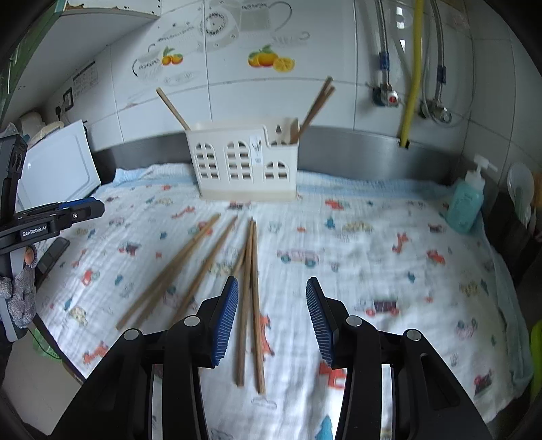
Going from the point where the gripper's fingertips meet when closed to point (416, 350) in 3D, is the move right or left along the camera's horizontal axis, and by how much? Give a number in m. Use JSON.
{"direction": "right", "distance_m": 0.053}

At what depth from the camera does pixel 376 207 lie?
35.3cm

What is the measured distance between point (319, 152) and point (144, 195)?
0.42 meters

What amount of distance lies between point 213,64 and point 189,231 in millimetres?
376

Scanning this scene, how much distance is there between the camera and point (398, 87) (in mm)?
308

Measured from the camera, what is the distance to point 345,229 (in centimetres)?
30.9

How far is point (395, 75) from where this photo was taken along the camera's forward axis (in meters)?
0.29

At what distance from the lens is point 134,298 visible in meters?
0.22

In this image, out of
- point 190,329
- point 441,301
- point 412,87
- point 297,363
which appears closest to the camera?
point 190,329

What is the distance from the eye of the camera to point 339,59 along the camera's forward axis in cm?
30.4

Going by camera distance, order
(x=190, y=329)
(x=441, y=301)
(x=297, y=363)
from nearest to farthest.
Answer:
(x=190, y=329)
(x=297, y=363)
(x=441, y=301)

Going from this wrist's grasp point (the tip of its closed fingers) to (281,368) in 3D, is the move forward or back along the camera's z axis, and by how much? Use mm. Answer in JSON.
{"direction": "forward", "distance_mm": 33}

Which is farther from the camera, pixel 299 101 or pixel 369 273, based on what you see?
pixel 299 101

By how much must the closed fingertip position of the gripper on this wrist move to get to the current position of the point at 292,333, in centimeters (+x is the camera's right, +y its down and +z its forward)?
(2.1, 6.7, 6.2)

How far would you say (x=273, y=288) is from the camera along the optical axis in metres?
0.24

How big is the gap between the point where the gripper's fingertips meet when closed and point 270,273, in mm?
124

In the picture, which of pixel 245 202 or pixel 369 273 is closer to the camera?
pixel 369 273

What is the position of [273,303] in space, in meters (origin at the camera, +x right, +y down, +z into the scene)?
(0.004, 0.081, 0.220)

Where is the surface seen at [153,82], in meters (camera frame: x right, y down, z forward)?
(-0.303, -0.385, 0.375)

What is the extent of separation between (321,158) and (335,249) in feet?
0.80

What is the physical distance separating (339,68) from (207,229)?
1.357 ft

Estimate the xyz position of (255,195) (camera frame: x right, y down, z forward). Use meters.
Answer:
(-0.026, -0.063, 0.371)

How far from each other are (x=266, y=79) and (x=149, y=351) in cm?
47.9

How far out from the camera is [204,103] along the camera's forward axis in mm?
412

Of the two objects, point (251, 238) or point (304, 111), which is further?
point (304, 111)

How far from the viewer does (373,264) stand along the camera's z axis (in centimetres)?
25.3

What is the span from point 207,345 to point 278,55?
48.3cm
